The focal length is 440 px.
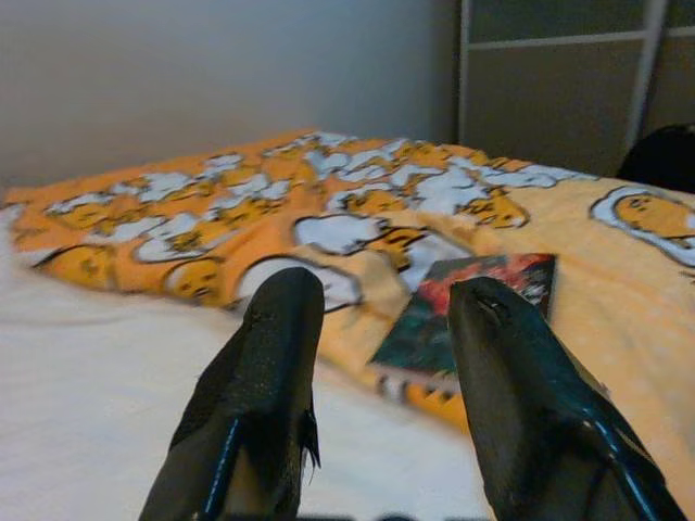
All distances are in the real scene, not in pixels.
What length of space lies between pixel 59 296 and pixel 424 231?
0.506 meters

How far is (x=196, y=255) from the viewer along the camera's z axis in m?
0.555

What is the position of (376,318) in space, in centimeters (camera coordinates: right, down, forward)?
(2.8, 5.5, 44.2)

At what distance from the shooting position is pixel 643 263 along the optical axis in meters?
0.522

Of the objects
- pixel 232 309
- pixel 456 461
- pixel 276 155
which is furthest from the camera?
pixel 276 155

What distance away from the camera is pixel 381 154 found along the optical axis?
1.037 metres

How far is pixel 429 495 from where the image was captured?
310mm

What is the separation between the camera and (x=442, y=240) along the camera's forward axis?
0.548 meters

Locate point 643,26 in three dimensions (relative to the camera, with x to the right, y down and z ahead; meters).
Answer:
(0.805, -0.645, 1.201)

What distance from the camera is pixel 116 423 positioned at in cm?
39.8

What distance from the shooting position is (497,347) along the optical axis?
2.90 inches

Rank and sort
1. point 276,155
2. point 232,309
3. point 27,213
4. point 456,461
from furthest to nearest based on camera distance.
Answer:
point 276,155 → point 27,213 → point 232,309 → point 456,461

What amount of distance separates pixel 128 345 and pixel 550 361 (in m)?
0.519

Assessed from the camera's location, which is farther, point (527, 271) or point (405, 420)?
point (527, 271)

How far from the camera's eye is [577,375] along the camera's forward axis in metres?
0.065

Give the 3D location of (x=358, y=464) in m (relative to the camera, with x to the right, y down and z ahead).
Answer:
(0.008, 0.152, 0.337)

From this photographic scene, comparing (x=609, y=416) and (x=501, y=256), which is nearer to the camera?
(x=609, y=416)

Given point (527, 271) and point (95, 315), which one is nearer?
point (527, 271)

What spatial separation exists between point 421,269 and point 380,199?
0.300 metres

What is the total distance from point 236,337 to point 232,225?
0.693 metres

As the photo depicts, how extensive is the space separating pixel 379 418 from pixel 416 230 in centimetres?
26.3

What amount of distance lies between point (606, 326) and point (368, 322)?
208 millimetres

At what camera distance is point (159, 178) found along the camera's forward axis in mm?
1044
